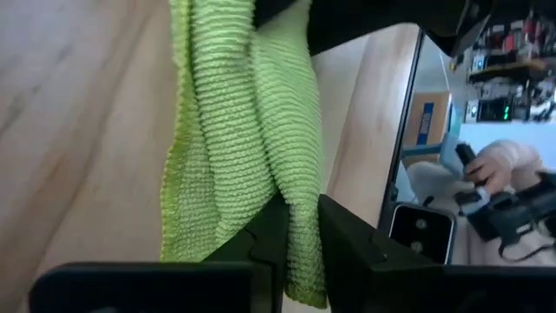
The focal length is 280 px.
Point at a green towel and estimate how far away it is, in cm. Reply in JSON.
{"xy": [246, 155], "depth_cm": 9.2}
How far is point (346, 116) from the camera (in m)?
0.16
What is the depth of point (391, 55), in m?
0.20
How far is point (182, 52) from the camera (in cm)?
8.4
